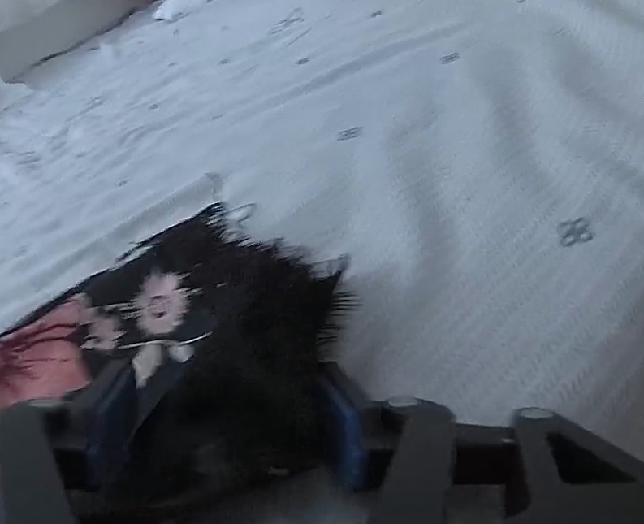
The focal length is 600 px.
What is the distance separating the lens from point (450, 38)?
354mm

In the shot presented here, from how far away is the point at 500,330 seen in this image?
0.516 feet

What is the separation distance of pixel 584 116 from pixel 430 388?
138 millimetres

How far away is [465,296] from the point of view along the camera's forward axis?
174mm

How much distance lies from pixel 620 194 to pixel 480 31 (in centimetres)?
20.1

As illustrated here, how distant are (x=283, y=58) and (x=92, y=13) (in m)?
1.42

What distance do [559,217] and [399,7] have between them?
1.088ft

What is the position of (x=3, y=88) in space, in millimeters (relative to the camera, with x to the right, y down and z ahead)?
(-676, -372, 1134)

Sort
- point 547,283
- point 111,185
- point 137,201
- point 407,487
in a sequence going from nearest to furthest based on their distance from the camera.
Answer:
point 407,487, point 547,283, point 137,201, point 111,185

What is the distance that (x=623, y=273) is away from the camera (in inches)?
6.13

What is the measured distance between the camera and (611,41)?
0.857 feet

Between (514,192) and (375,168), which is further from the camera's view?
(375,168)

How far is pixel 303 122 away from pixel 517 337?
8.73 inches

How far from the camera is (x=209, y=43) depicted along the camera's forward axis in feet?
2.18

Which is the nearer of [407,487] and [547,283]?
[407,487]

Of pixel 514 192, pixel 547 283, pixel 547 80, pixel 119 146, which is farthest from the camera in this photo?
pixel 119 146

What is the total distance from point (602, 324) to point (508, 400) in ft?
0.11

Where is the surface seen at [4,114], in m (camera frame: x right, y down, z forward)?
(-0.592, -0.276, 1.004)

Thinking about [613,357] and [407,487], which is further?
[613,357]

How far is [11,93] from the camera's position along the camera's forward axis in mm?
1121

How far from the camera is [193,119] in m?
0.44

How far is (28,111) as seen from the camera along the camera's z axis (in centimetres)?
89.9

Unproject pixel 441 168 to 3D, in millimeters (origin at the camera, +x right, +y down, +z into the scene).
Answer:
(48, -37, 238)
